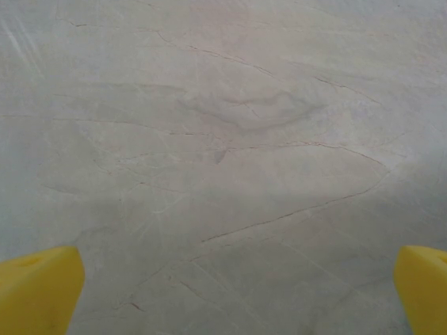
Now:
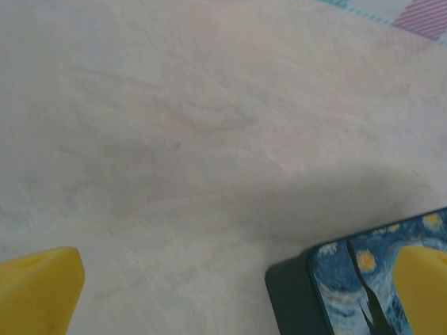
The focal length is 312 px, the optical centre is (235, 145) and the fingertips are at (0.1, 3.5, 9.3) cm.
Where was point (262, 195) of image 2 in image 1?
[365, 207]
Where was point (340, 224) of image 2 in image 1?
out of view
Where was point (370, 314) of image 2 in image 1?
out of view
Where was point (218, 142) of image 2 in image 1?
[277, 142]
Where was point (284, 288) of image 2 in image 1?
out of view
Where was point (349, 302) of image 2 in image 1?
out of view
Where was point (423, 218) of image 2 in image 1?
out of view
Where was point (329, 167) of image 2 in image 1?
out of view
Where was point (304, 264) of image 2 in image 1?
out of view
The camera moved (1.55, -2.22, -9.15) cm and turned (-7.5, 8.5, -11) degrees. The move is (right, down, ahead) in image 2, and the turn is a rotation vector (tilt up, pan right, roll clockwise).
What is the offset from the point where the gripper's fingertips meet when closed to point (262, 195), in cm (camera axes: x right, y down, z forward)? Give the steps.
Match in image 1: (365, 207)
Lens distortion: small
With the camera's turn undone = (365, 207) rotated by (7.5, -8.5, 11) degrees = (302, 181)
Parallax in x = 302 − 262 = 40 px
Pixels from centre = 302 − 235 = 67 px
Depth = (focal length × move right − pixels from centre × move ahead) ÷ parallax = (312 × 1.55 − 67 × (-9.15)) ÷ 40 = (483.6 − (-613.05)) ÷ 40 = 1096.65 ÷ 40 = 27.4 cm
Right of the camera = (x − centre x) × depth ÷ focal length = (262 − 235) × 27.4 ÷ 312 = 2.4 cm
Down from the camera = (y − centre y) × depth ÷ focal length = (195 − 145) × 27.4 ÷ 312 = 4.4 cm
From the fingertips = (right, down, depth) − fingertips = (2.4, 4.4, 27.4) − (0.1, 3.5, 9.3) = (2.3, 0.9, 18.1) cm
Between the fingers? no
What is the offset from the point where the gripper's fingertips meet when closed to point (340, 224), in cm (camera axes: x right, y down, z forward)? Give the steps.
Match in image 1: out of view, so can't triangulate
Estimated depth ≈ 28.3 cm
Right of the camera = (x − centre x) × depth ÷ focal length = (340 − 235) × 28.3 ÷ 312 = 9.5 cm
Down from the camera = (y − centre y) × depth ÷ focal length = (224 − 145) × 28.3 ÷ 312 = 7.2 cm
From the fingertips = (right, down, depth) − fingertips = (9.5, 7.2, 28.3) − (0.1, 3.5, 9.3) = (9.4, 3.7, 19.0) cm
Between the fingers? no
